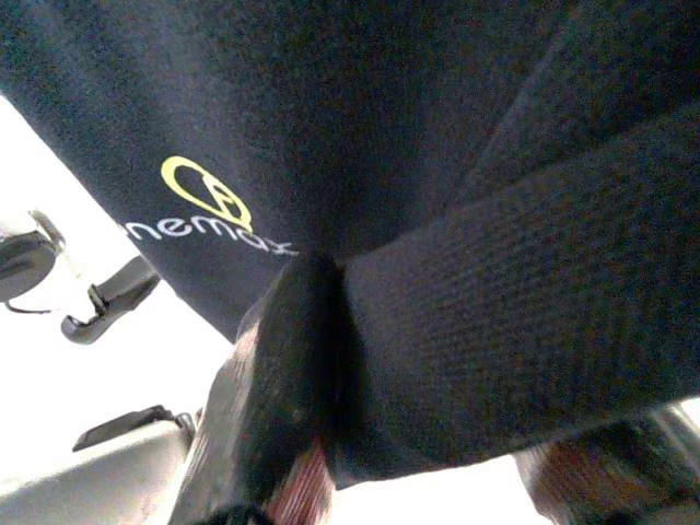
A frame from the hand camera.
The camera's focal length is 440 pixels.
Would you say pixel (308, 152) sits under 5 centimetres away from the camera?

nope

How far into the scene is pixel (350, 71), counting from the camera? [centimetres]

It's 6.6 centimetres away.

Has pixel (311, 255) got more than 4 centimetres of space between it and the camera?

yep

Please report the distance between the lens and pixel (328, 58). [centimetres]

About 6.4 centimetres.

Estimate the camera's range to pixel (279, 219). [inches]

4.0 inches from the camera.

